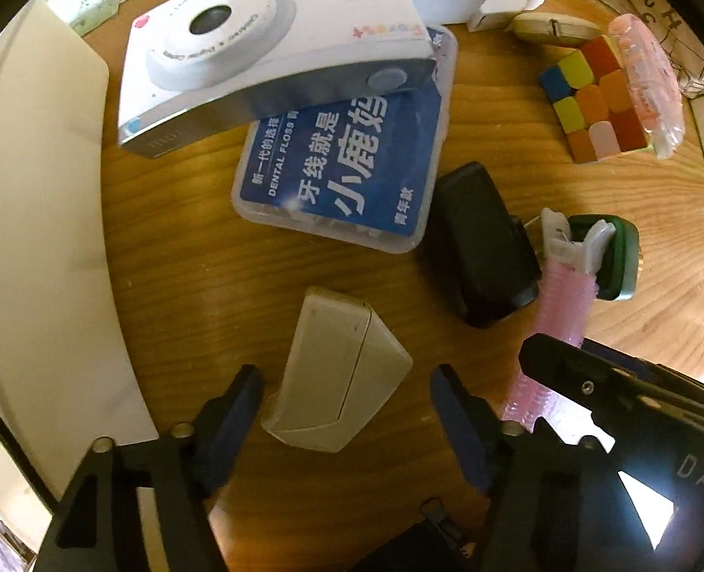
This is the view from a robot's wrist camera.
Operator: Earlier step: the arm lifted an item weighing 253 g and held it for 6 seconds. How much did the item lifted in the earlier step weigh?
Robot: The item weighed 253 g.
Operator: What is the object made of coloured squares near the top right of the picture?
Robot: It is a multicoloured puzzle cube.
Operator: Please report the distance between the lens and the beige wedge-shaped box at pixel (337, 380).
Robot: Roughly 10.4cm.
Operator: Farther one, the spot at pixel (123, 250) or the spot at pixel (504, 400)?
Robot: The spot at pixel (504, 400).
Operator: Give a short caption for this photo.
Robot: Gripper above a cluttered wooden tabletop
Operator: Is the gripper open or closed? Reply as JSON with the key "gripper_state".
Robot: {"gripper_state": "open"}
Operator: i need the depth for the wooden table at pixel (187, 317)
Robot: Roughly 11.8cm.
